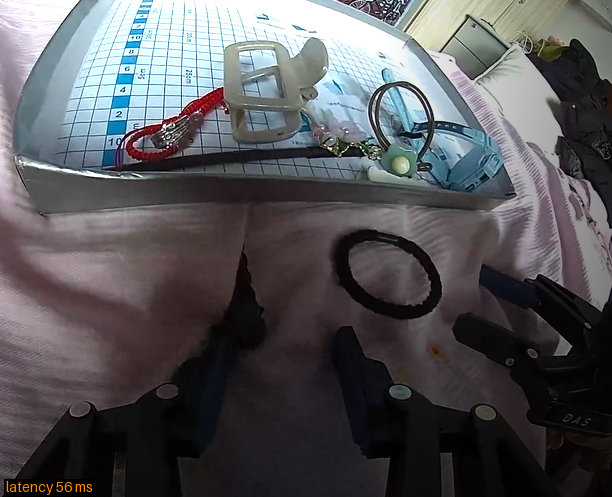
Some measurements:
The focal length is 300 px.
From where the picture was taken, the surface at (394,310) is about 127 millimeters away.
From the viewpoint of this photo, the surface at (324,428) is 97 millimeters away.
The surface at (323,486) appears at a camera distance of 84 millimeters.
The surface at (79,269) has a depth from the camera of 85 millimeters.
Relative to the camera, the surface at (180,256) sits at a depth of 107 millimeters.
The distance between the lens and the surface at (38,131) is 80 millimeters.
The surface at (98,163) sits 106 millimeters from the camera.
